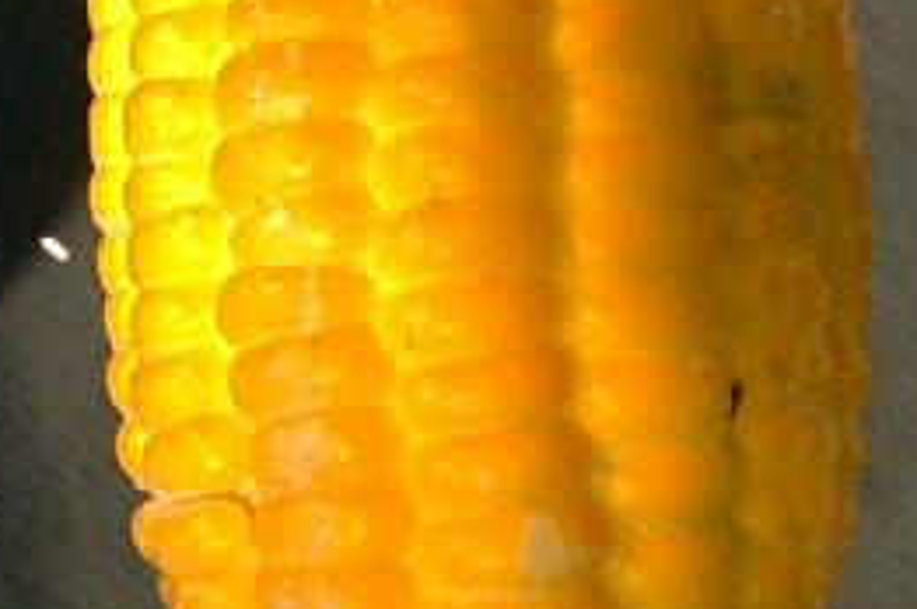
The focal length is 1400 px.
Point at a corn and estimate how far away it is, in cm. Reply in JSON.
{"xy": [481, 166], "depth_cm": 6.8}
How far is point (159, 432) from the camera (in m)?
0.07
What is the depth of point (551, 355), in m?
0.07
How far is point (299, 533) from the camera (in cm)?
6.8
